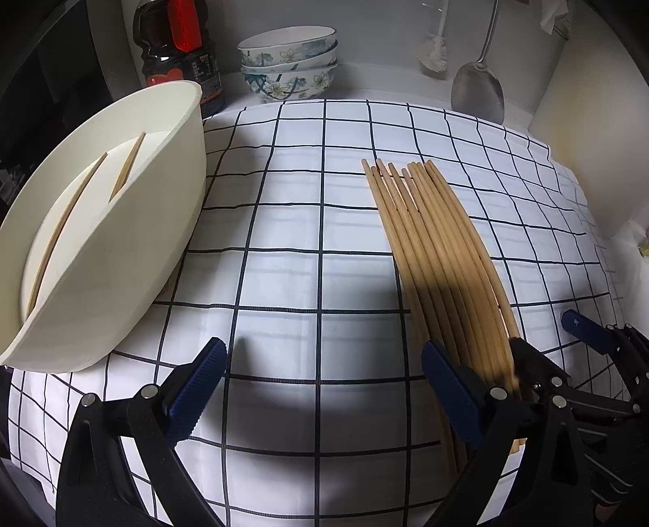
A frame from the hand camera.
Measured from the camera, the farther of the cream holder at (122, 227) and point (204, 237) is point (204, 237).
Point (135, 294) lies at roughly 10 centimetres from the camera.
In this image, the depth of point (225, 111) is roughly 26 centimetres.
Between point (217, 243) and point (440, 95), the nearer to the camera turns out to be point (217, 243).
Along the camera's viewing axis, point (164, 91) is 16 centimetres out.
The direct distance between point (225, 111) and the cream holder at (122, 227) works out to 27 centimetres.
